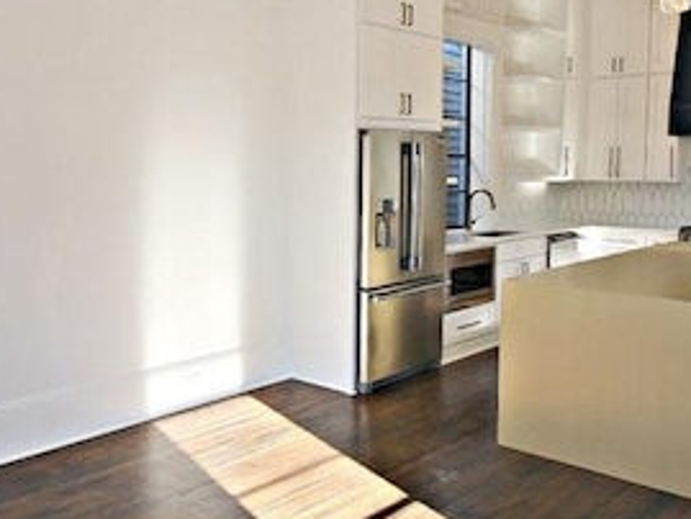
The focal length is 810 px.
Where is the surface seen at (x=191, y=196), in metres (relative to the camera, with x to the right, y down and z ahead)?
(-0.86, -0.35, 4.48)

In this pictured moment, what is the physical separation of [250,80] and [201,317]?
1423 millimetres

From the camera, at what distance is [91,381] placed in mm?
4091

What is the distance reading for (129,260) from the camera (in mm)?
4203

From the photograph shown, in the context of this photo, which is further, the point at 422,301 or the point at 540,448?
the point at 422,301

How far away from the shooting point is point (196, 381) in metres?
4.63

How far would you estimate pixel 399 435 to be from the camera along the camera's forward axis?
13.7ft

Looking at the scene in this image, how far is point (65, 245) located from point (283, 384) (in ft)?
5.79

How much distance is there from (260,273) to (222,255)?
0.35 metres

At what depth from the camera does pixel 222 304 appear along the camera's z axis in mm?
4740

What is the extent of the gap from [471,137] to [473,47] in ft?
2.33

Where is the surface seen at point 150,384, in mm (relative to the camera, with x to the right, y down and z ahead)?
(-1063, 675, 4373)

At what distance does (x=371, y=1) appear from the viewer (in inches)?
185

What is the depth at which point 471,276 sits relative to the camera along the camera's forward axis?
18.9 feet

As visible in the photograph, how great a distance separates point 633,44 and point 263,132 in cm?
378

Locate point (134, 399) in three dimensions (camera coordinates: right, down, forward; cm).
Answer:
(-113, 75, 430)

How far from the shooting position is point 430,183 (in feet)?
16.9

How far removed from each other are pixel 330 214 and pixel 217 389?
124 cm

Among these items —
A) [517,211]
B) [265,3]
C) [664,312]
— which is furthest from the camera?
[517,211]

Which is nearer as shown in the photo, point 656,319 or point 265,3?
point 656,319

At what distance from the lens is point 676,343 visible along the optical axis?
3.42 meters

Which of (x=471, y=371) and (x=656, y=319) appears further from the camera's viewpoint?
(x=471, y=371)

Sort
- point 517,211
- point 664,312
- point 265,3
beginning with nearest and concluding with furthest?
point 664,312 → point 265,3 → point 517,211
